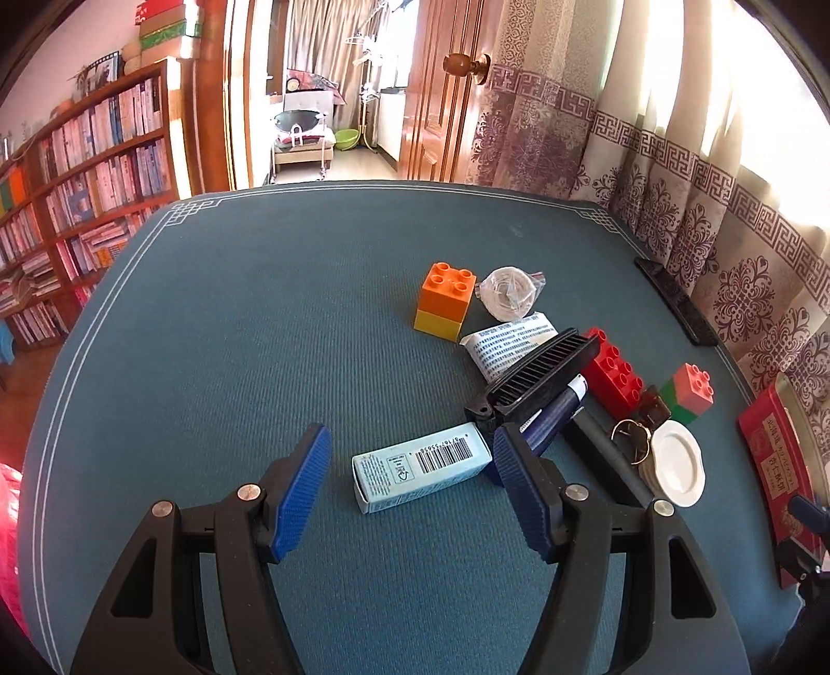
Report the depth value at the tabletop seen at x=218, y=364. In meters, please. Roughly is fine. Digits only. 0.19
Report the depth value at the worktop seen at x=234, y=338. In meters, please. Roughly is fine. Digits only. 0.20
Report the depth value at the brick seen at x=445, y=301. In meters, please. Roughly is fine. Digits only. 0.20
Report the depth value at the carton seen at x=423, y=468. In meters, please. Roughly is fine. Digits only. 0.14
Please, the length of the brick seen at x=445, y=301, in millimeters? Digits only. 49
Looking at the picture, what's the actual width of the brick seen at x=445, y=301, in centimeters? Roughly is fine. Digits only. 3
